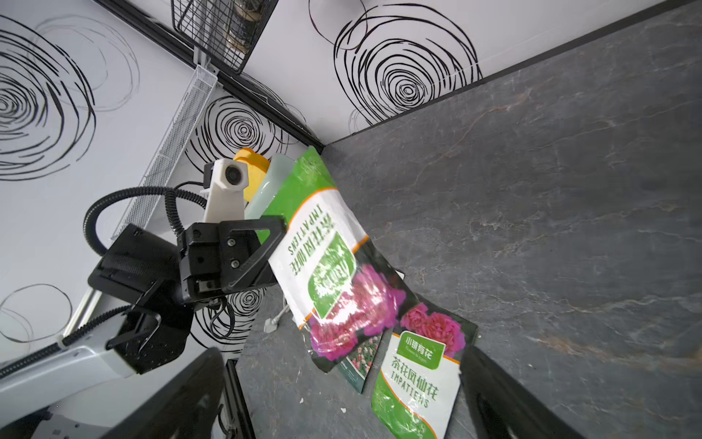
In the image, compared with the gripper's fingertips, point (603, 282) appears higher.
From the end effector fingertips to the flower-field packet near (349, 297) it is 3.3 inches.
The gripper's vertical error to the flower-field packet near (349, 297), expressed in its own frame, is 1.6 inches down.
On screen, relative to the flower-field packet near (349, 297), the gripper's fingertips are lower.
